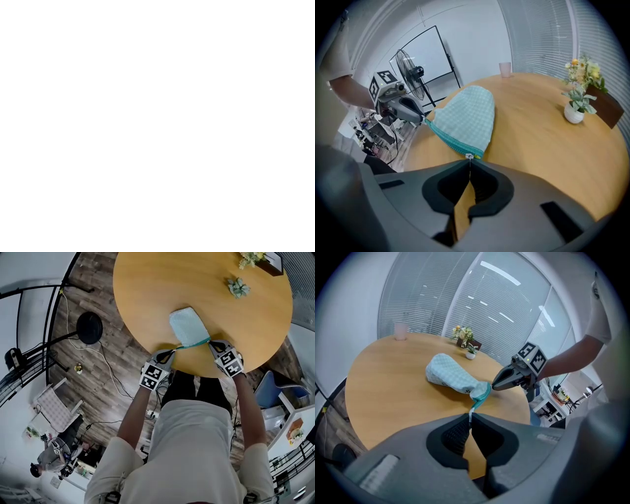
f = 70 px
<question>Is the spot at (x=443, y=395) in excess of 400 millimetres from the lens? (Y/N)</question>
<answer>N</answer>
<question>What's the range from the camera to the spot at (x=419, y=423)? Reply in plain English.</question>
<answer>The depth of the spot at (x=419, y=423) is 112 millimetres.</answer>
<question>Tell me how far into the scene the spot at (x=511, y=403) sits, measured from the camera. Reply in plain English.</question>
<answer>Seen from the camera, the spot at (x=511, y=403) lies at a depth of 285 millimetres.</answer>
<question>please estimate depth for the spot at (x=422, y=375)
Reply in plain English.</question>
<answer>The camera is separated from the spot at (x=422, y=375) by 205 millimetres.</answer>
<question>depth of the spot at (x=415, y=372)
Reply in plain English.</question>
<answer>Seen from the camera, the spot at (x=415, y=372) lies at a depth of 201 millimetres.</answer>
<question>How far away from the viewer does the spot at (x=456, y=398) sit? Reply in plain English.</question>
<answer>From where the picture was taken, the spot at (x=456, y=398) is about 196 millimetres away.</answer>
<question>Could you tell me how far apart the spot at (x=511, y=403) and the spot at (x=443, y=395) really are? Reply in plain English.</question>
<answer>In the real scene, the spot at (x=511, y=403) and the spot at (x=443, y=395) are separated by 273 millimetres, point to point.</answer>
